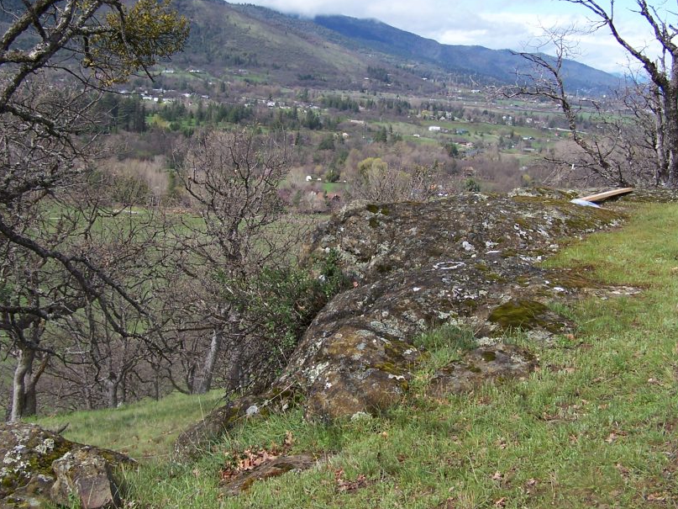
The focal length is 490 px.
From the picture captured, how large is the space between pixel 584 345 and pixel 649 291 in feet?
6.52

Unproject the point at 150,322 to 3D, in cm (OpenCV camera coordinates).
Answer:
(-402, 145, 1057)

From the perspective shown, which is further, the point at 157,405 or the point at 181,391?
the point at 181,391

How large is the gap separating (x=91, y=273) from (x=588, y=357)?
409 inches

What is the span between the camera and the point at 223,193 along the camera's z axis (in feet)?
60.7

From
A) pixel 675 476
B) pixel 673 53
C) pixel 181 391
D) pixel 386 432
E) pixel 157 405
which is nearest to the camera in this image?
pixel 675 476

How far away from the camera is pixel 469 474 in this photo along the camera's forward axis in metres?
3.88

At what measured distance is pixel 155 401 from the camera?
2099 centimetres

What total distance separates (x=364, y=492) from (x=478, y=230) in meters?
6.89

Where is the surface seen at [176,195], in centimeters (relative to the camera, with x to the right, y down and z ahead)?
(-853, -310, 2593)

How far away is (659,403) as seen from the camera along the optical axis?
14.0 feet

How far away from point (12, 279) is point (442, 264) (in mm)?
13371

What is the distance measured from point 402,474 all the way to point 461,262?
14.5 feet

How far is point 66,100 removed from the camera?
10.7 meters

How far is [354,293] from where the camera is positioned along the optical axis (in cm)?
773

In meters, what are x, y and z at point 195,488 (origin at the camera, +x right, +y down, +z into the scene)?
(-1.29, 2.09, 4.46)

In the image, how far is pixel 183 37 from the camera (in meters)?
11.2

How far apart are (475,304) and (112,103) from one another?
2141 centimetres

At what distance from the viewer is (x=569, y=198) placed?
1336cm

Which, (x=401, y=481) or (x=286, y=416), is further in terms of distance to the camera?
(x=286, y=416)

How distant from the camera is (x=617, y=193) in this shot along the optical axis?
13778 millimetres

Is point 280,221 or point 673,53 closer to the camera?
point 673,53

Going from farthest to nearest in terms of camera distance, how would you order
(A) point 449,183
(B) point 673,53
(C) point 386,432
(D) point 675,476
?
(A) point 449,183 > (B) point 673,53 > (C) point 386,432 > (D) point 675,476
